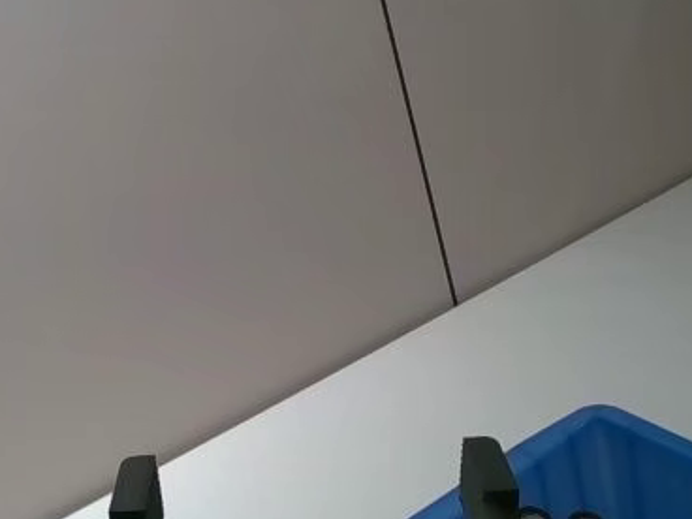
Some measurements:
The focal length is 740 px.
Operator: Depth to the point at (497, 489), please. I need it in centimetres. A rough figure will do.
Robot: 17 centimetres.
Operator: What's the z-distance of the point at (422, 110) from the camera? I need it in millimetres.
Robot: 616 millimetres.
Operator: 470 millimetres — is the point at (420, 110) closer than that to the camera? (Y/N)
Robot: N.
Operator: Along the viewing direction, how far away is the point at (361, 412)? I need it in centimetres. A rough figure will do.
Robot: 55 centimetres.
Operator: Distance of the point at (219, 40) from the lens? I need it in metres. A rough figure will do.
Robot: 0.51 metres.
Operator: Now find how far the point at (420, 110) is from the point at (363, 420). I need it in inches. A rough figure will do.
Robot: 10 inches.
